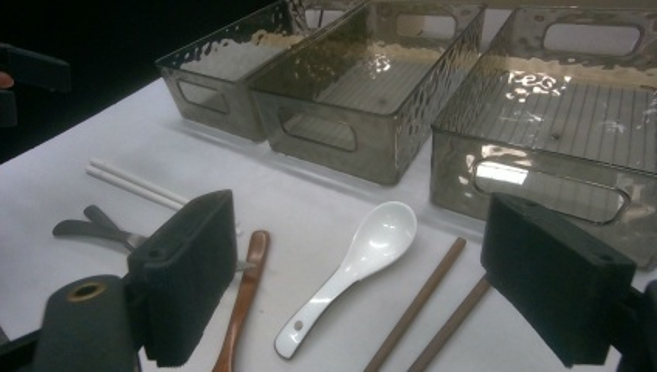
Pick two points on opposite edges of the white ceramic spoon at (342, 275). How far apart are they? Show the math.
Actual size ≈ 13.8 cm
Endpoints: (274, 344), (410, 208)
Size in pixels = √((410 - 274)² + (344 - 208)²) = 192 px
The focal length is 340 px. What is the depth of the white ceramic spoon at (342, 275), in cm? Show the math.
Depth = focal length · actual size / size in pixels = 340 · 13.8 / 192 = 24.4 cm
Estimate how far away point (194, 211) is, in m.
0.083
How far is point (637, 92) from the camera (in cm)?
35.5
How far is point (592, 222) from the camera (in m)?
0.212
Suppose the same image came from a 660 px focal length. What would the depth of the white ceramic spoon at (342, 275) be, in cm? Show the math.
Depth = focal length · actual size / size in pixels = 660 · 13.8 / 192 = 47.4 cm
